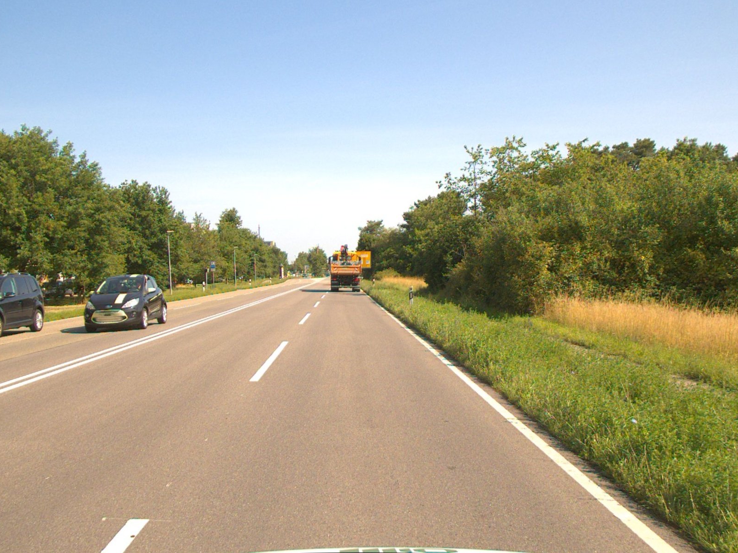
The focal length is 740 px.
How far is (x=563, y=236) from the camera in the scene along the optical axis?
27154mm

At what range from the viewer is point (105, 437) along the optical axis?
22.8ft

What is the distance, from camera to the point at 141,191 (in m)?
70.9

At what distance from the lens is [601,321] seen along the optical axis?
18.9 metres

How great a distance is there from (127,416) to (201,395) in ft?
4.95

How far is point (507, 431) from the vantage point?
24.1ft

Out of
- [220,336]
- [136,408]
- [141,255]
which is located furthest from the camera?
[141,255]

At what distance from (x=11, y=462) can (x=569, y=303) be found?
18.3 meters

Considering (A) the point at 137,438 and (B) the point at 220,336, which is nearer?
(A) the point at 137,438

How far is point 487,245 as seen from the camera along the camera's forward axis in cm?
3314

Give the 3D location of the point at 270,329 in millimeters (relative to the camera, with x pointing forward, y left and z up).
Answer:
(19948, 2658, -1359)

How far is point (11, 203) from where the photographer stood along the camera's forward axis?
43.9 m

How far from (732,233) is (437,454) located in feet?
65.2

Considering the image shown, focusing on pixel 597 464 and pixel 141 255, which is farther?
pixel 141 255

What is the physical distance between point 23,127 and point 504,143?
31.4 meters

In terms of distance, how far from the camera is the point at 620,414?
21.3 feet

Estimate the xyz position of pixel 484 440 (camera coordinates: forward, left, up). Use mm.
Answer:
(6922, -1066, -1450)

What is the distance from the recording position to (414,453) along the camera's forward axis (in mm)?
6413

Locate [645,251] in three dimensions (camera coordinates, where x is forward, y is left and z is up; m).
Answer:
(24.05, -8.90, 0.77)

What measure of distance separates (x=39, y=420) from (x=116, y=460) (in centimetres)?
216

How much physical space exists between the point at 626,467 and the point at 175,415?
462cm

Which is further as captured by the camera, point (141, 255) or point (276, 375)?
point (141, 255)

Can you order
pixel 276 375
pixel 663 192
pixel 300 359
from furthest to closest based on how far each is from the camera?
pixel 663 192
pixel 300 359
pixel 276 375
